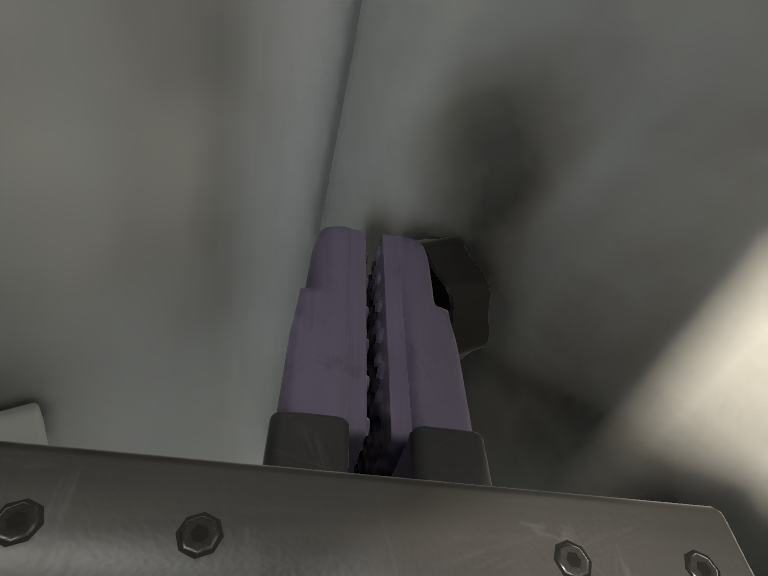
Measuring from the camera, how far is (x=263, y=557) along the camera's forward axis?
5.7cm

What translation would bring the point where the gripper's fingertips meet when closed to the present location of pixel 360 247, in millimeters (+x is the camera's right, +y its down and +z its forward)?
(1, -10, -18)

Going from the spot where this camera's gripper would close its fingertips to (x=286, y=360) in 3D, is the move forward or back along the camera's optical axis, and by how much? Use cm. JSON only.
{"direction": "back", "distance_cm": 4.4}

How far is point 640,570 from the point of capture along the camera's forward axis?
2.58 inches

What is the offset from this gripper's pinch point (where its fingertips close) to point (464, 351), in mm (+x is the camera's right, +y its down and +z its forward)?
(25, 13, -6)

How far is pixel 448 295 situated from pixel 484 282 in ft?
0.035

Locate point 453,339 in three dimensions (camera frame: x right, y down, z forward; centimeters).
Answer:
(1.3, 0.9, 9.8)

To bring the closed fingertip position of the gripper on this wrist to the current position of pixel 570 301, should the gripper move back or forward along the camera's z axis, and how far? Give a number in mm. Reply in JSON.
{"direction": "back", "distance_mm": 21}

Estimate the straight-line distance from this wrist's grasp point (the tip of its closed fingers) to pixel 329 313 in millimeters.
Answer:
36

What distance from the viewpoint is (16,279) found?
0.525 feet

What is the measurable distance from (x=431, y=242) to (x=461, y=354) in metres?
0.027

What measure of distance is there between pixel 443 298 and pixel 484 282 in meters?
0.011

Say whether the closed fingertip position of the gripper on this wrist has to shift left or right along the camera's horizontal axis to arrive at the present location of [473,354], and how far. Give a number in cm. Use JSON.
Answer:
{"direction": "right", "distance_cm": 3.0}

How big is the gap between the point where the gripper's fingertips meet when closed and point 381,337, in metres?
0.033

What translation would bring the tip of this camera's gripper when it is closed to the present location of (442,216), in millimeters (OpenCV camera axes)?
(21, -20, 8)

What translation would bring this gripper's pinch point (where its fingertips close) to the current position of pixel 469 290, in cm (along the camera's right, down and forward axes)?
(2.5, -0.1, -1.1)

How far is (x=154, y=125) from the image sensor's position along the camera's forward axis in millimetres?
151

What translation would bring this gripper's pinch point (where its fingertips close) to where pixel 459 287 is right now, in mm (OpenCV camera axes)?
(23, -1, -12)

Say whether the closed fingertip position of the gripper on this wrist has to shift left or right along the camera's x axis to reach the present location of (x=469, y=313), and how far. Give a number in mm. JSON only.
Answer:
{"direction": "right", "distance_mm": 26}

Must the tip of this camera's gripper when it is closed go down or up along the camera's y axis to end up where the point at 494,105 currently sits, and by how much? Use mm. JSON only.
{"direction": "up", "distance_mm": 41}
